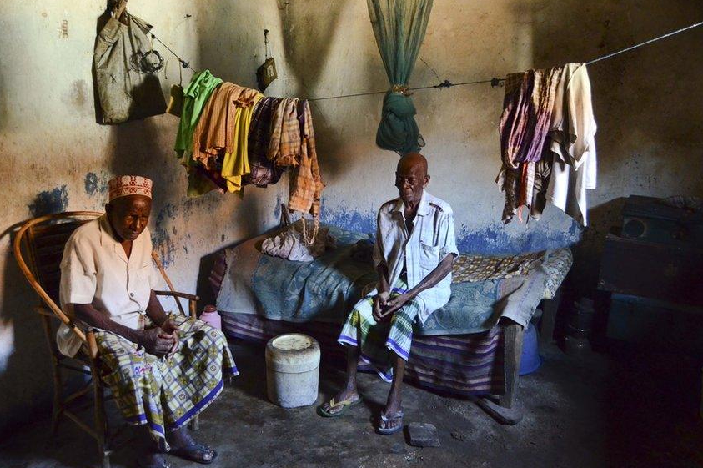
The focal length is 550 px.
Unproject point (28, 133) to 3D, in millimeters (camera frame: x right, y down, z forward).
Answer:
(-1809, -561, 3013)

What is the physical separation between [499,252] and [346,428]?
2.41m

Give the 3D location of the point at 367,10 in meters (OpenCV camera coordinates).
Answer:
(0.15, -2.11, 5.17)

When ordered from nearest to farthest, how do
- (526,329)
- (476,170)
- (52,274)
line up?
(52,274) → (526,329) → (476,170)

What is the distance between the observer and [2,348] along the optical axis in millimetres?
3008

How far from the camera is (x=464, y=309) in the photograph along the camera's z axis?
361 cm

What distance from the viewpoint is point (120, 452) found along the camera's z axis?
3.01 metres

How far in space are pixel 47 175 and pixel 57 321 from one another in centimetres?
88

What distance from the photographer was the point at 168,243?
164 inches

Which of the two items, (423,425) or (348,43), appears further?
(348,43)

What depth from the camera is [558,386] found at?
3929 mm

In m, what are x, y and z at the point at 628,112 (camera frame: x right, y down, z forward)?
(2.23, -0.98, 4.47)

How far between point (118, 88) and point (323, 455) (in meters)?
2.53

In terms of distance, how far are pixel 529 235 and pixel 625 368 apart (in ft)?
4.34

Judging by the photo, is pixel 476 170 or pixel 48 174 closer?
pixel 48 174

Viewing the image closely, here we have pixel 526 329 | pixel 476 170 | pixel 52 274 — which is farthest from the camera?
pixel 476 170

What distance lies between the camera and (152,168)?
3.93m

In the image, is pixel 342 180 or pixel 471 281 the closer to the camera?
pixel 471 281

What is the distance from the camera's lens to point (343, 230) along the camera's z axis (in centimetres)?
534

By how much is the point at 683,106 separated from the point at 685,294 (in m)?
1.48

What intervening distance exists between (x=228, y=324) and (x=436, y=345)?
1.73m

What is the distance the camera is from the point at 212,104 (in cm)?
343

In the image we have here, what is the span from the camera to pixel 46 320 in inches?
115
